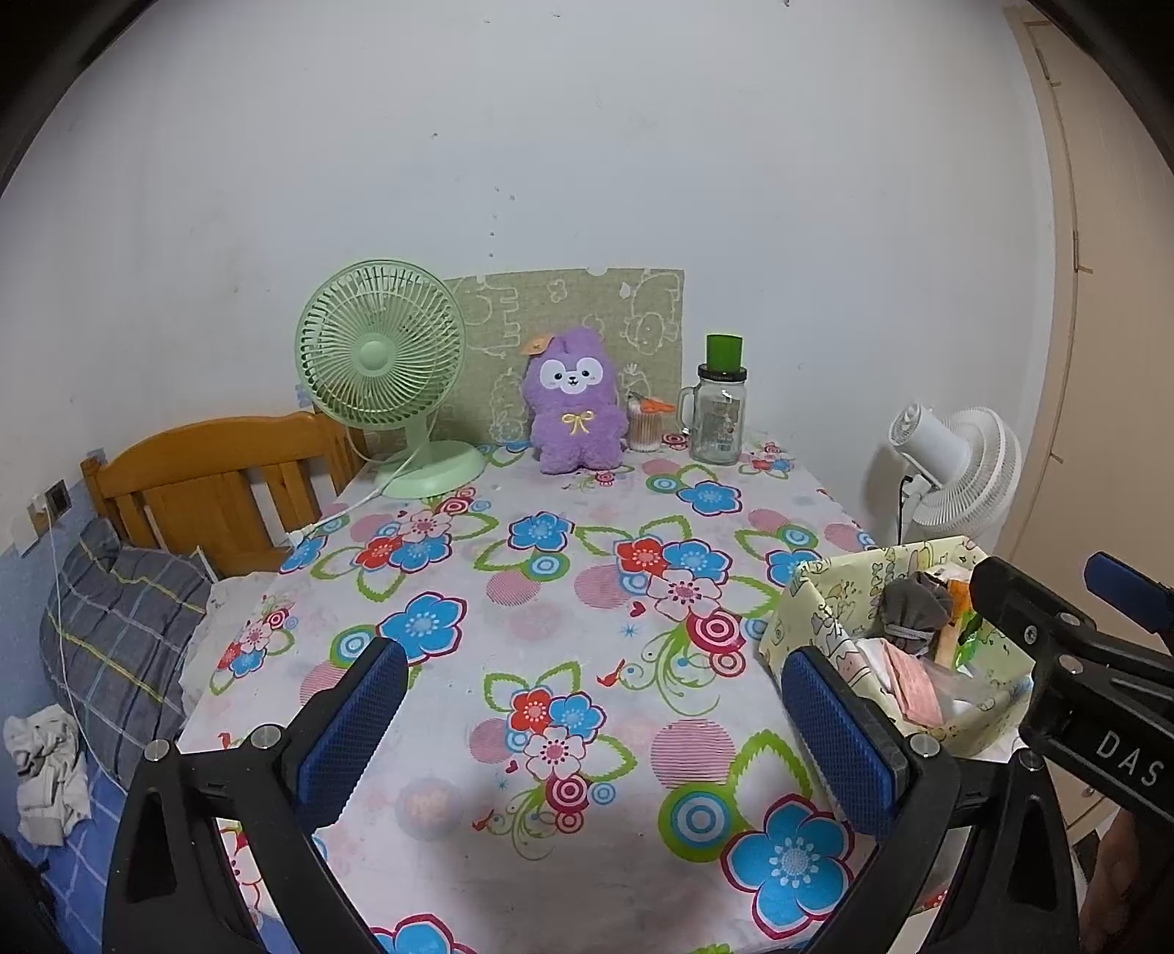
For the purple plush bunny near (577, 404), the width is 5.2 inches.
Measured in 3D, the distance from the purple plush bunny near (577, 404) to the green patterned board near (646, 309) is 8.3 inches.
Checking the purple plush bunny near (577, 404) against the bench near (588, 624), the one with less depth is the bench.
